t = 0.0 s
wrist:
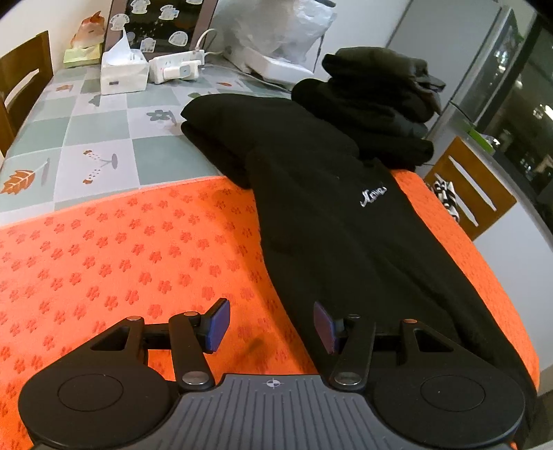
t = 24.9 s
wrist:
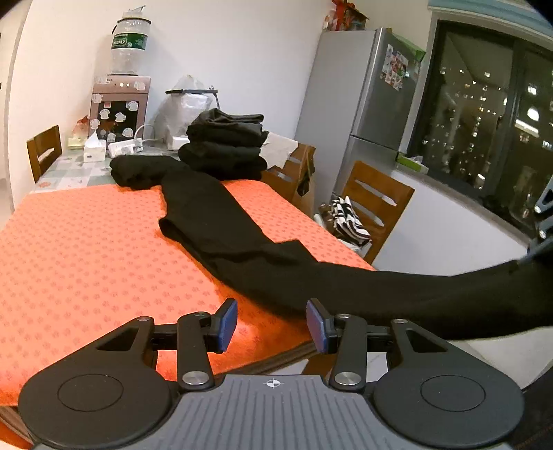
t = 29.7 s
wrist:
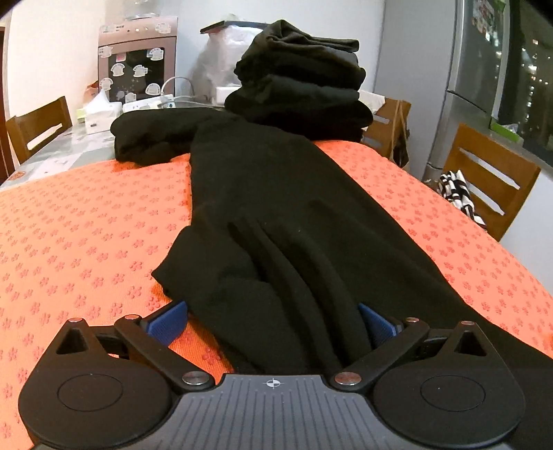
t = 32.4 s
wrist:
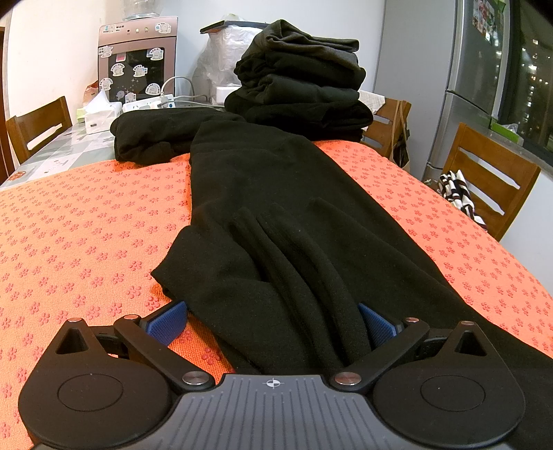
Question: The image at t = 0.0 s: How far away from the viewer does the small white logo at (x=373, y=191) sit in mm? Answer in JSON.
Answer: {"result_mm": 358}

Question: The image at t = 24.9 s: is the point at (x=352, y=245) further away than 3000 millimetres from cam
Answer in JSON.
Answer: {"result": false}

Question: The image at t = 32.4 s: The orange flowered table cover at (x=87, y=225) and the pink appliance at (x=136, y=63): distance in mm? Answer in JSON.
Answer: {"result_mm": 721}

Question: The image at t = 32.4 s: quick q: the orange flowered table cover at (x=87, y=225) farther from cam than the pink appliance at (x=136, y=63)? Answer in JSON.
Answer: {"result": false}

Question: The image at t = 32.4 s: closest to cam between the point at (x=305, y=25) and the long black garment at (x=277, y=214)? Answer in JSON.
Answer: {"result": "long black garment at (x=277, y=214)"}

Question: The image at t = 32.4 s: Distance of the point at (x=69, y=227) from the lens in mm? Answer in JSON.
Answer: {"result_mm": 205}

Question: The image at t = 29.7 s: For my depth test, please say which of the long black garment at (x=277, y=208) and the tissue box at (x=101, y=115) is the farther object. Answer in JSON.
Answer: {"result": "tissue box"}

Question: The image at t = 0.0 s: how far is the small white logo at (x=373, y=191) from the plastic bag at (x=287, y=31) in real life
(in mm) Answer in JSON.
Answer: {"result_mm": 460}

